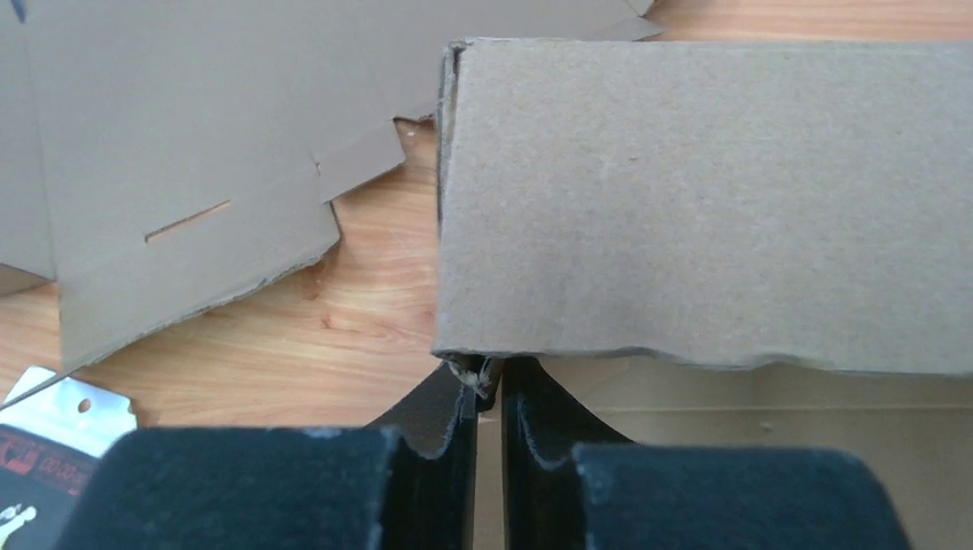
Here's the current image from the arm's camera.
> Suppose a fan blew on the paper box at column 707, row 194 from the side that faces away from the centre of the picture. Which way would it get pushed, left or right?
left
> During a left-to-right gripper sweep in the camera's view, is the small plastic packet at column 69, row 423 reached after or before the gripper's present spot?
before
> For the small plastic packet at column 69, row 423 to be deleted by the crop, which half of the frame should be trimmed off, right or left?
left
